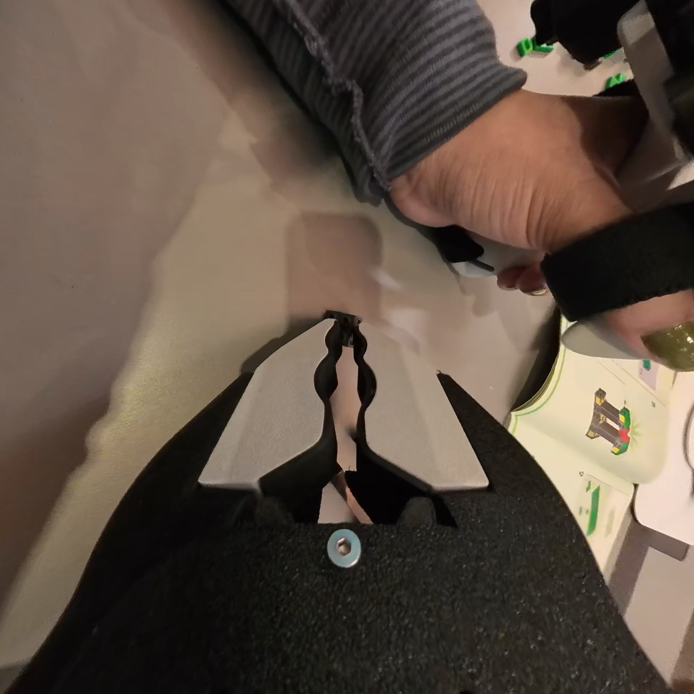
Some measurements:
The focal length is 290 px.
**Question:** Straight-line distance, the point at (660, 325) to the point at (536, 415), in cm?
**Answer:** 13.8

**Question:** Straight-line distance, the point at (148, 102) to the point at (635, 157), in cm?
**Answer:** 17.4

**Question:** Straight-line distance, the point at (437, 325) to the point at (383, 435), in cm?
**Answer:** 11.7

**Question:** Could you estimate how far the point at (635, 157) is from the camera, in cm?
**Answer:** 8.8

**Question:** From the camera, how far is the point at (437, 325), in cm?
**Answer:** 17.6

